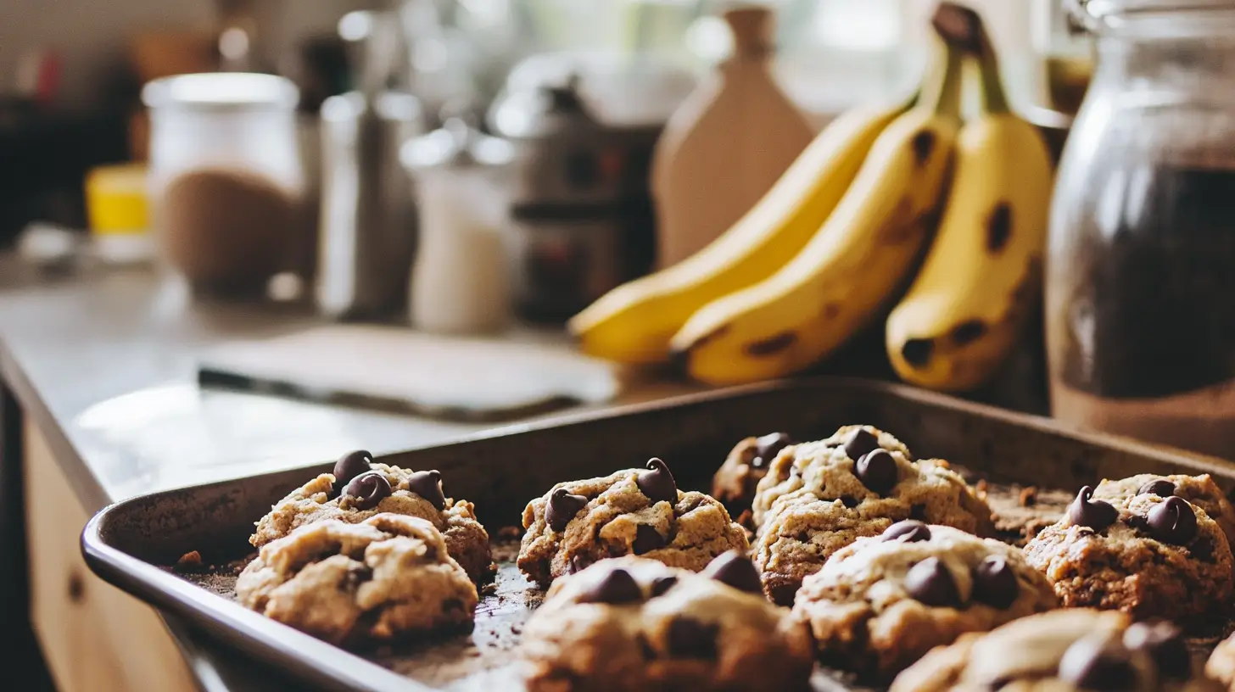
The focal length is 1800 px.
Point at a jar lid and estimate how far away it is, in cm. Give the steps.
Location: (221, 92)
Endpoints: (142, 92), (299, 92)
Apparent size = 299 − 142 = 157 px
Actual size ≈ 10.1 cm
Distance = focal length × actual size ÷ apparent size = 1800 × 10.1 ÷ 157 = 115.8 cm
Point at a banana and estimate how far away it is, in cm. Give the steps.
Location: (977, 253)
Endpoints: (944, 387), (988, 42)
Apparent size = √((988 − 944)² + (387 − 42)²) = 348 px
Actual size ≈ 15.8 cm
Distance = focal length × actual size ÷ apparent size = 1800 × 15.8 ÷ 348 = 81.7 cm
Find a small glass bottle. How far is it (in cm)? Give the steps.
Location: (460, 230)
Endpoints: (457, 119), (462, 332)
Apparent size = √((462 − 457)² + (332 − 119)²) = 213 px
Actual size ≈ 12.0 cm
Distance = focal length × actual size ÷ apparent size = 1800 × 12.0 ÷ 213 = 101.4 cm
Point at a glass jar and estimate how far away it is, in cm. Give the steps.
Location: (226, 180)
Endpoints: (216, 73), (236, 293)
Apparent size = √((236 − 216)² + (293 − 73)²) = 221 px
Actual size ≈ 13.7 cm
Distance = focal length × actual size ÷ apparent size = 1800 × 13.7 ÷ 221 = 111.6 cm
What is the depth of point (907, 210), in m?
0.845
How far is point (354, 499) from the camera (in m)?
0.668
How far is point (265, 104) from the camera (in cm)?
113.0
